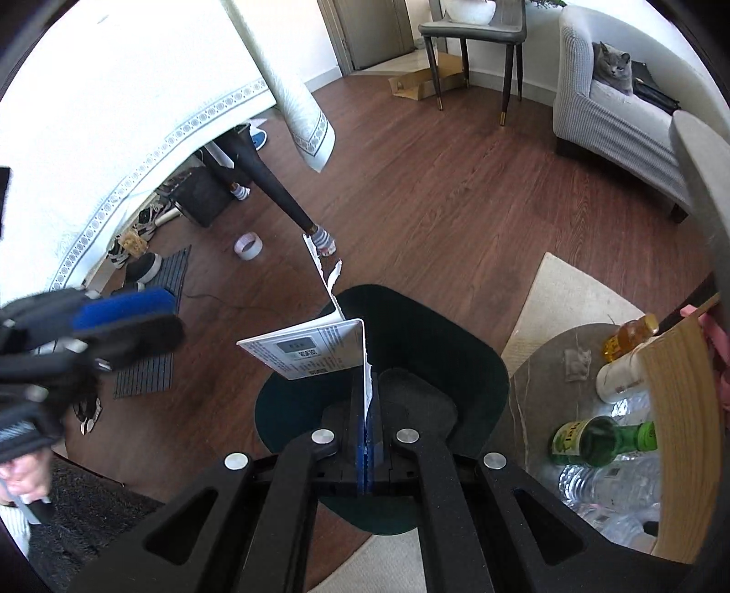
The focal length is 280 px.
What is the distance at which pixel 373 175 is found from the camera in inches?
33.36

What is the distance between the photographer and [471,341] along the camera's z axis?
10.55 inches

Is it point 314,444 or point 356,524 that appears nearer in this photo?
point 314,444

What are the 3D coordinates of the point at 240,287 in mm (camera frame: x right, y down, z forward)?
(-357, -59, 754)

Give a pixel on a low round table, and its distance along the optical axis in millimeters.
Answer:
[542, 365], 361 millimeters

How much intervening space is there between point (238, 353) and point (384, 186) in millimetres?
641

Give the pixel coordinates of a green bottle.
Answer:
[602,440]

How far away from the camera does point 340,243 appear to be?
0.737m

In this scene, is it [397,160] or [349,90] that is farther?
[349,90]

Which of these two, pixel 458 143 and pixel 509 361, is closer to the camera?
pixel 509 361

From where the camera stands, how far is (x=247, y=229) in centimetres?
87.2

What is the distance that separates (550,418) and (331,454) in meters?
0.396

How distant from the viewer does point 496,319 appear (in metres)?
0.549

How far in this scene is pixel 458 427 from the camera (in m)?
0.440

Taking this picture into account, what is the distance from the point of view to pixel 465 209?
70.1cm

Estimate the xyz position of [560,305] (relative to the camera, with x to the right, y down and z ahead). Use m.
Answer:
(0.442, -0.004, 0.518)

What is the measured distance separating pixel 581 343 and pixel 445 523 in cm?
45.8

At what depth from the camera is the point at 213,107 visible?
26.2 cm

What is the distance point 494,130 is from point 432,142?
28.2 cm
